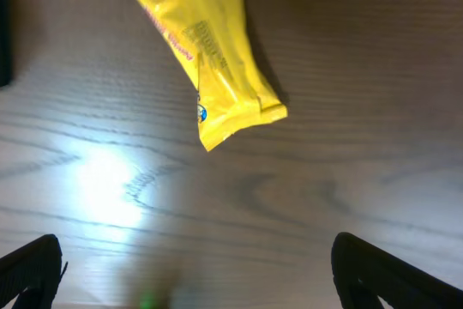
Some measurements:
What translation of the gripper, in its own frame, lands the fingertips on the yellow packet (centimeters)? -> 0.5 cm to the right, 7.2 cm up, 10.9 cm forward
